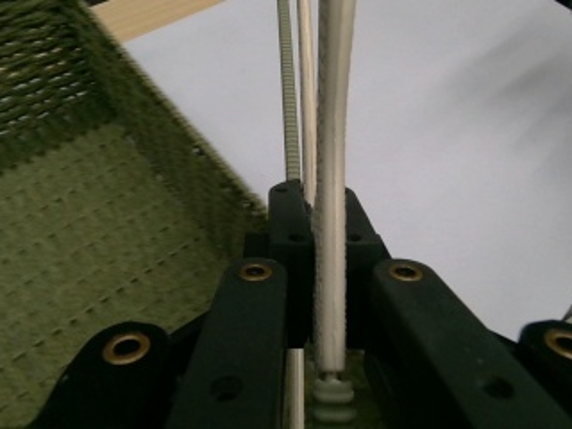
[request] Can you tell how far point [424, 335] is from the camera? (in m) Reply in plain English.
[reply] From where the picture was taken, point [424, 335] is about 0.061m away.
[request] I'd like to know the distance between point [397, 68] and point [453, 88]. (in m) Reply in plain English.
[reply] The real-world distance between point [397, 68] and point [453, 88] is approximately 0.069m.
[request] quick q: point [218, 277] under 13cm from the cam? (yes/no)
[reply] No
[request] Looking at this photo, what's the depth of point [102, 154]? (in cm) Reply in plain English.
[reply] The range from the camera to point [102, 154] is 34.5cm.
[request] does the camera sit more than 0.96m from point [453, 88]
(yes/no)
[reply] No
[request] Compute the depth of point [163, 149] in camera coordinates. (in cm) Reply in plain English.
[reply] Point [163, 149] sits 28.6cm from the camera.
